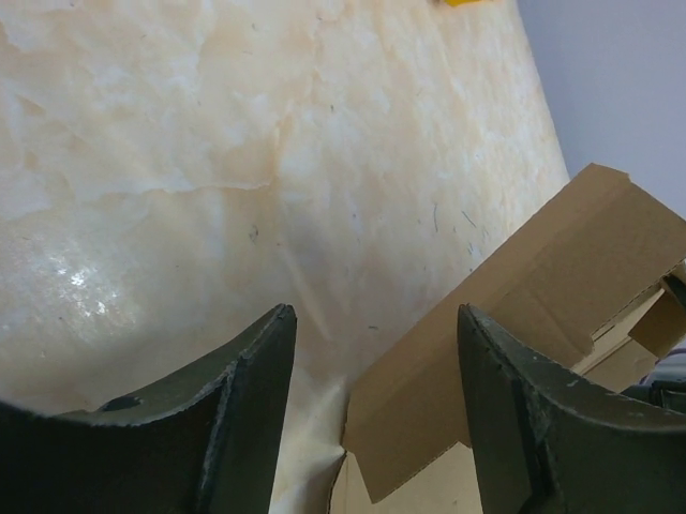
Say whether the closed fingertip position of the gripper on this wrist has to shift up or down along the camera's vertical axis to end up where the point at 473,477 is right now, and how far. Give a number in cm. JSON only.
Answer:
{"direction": "down", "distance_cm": 12.0}

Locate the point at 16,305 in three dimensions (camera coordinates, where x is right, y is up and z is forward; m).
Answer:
(-0.080, -0.012, 0.118)

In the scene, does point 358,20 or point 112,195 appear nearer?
point 112,195

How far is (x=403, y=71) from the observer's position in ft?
0.969

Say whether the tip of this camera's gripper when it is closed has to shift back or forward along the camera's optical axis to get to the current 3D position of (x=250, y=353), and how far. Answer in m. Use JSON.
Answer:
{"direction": "back", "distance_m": 0.047}

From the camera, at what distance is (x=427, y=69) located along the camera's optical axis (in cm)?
32.4

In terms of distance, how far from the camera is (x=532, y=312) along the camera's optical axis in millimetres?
157

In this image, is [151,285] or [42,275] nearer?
[42,275]

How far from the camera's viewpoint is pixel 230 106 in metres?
0.180

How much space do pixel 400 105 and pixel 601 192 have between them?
0.160 metres

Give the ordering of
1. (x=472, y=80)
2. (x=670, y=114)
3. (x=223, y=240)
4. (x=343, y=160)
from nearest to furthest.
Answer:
(x=223, y=240) → (x=343, y=160) → (x=472, y=80) → (x=670, y=114)

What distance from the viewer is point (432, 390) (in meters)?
0.176

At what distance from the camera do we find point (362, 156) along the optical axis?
9.62 inches

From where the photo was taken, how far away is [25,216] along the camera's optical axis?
4.81 inches

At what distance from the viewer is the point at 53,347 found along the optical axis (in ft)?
0.402

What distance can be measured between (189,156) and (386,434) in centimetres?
12.8

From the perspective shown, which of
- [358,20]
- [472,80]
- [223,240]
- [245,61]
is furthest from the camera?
[472,80]

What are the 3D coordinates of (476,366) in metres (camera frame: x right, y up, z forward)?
(0.035, -0.028, 0.118)

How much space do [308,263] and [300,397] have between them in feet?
0.181

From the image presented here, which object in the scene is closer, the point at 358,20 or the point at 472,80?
the point at 358,20

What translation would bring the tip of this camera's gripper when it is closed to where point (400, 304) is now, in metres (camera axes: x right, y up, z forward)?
(0.021, -0.007, 0.103)

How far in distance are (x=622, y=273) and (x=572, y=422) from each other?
0.353ft

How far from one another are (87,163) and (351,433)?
0.137 meters

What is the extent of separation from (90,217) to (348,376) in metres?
0.124

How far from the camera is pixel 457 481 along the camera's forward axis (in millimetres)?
270

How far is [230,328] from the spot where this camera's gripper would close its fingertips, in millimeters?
53

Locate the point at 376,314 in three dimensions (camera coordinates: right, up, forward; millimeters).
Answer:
(17, -29, 233)
